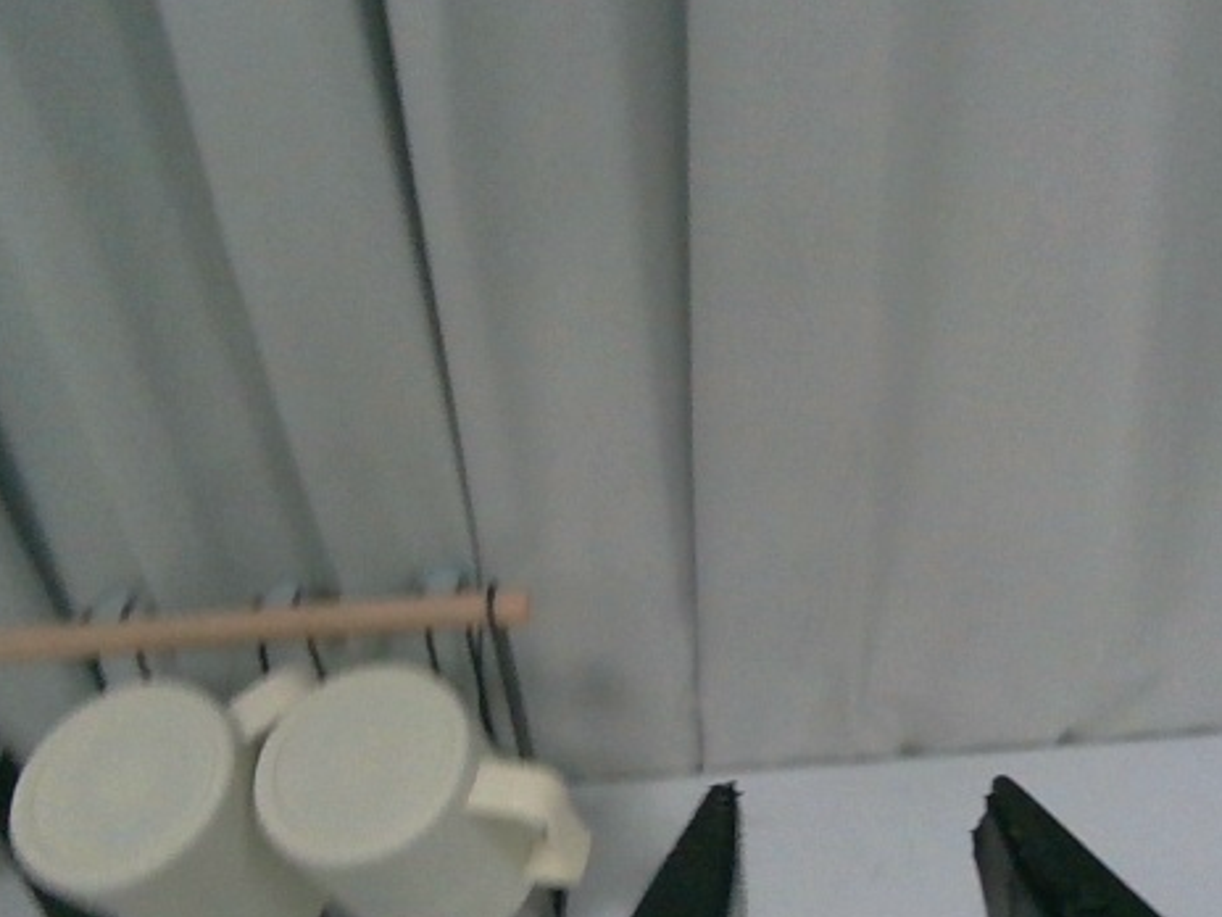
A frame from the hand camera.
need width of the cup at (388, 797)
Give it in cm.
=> 7.4 cm.
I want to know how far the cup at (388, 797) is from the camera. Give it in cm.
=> 34.9 cm.
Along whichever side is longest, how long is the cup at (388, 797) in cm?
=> 11.8 cm.
